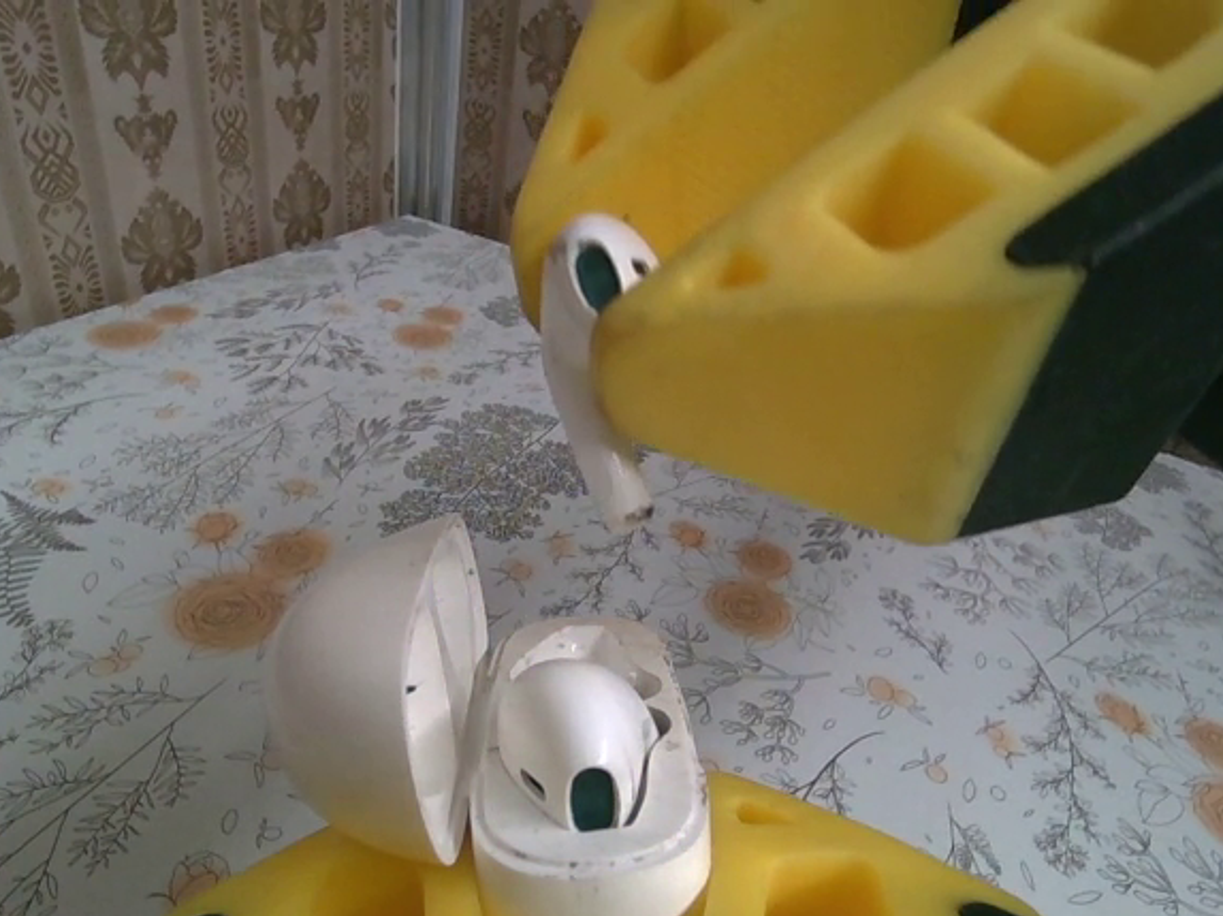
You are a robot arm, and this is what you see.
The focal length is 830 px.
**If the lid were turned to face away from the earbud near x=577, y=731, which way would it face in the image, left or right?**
Left.

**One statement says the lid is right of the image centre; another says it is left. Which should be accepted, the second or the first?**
The second.

